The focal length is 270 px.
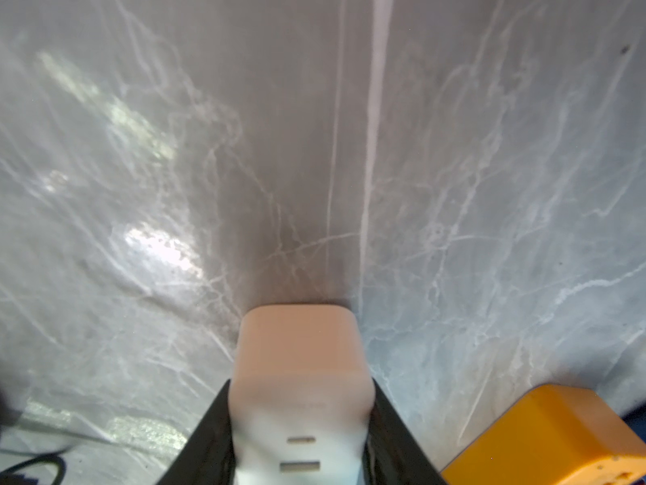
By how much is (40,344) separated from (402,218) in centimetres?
12.0

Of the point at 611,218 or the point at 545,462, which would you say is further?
the point at 545,462

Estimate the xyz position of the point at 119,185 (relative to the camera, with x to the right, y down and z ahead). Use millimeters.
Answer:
(-50, -13, 62)

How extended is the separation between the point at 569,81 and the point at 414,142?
0.133 ft

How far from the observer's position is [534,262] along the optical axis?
103 millimetres

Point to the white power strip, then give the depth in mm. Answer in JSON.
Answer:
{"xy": [300, 356], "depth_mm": 72}

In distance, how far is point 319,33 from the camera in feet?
0.18

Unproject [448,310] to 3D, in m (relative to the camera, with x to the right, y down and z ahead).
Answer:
(0.046, 0.024, 0.107)

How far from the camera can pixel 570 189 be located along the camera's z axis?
0.295 ft

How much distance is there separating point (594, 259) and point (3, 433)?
0.23m

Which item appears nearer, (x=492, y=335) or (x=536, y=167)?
(x=536, y=167)

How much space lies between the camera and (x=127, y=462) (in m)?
0.12

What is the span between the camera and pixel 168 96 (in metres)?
0.06

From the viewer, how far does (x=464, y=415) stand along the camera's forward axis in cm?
15.1

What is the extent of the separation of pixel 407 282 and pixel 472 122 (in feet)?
0.16

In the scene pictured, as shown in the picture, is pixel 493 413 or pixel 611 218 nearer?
pixel 611 218

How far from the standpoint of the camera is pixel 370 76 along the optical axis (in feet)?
0.20

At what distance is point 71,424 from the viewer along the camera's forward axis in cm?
10.1
